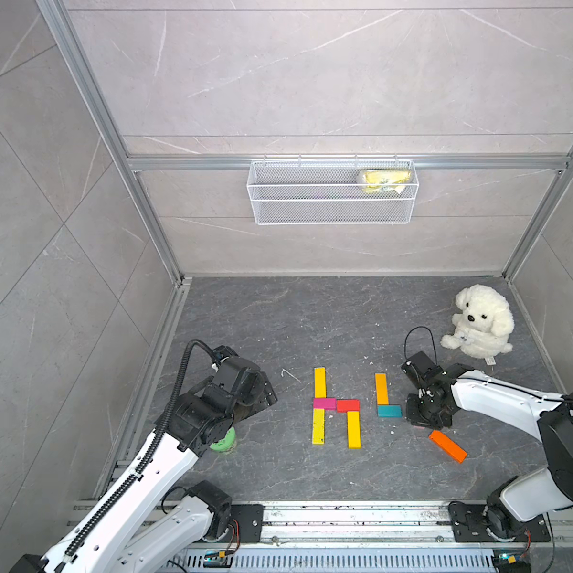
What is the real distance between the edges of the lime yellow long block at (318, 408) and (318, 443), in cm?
8.8
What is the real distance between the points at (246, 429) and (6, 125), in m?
0.776
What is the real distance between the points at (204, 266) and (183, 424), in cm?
84.8
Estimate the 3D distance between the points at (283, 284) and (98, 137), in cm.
64.5
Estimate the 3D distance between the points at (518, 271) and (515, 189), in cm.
33.2
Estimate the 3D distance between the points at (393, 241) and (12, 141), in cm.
95.7
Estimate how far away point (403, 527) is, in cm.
75.5
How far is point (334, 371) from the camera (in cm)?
99.2
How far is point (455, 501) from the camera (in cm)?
77.5
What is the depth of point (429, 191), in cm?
101.7
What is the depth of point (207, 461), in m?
0.836
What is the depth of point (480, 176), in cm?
99.0
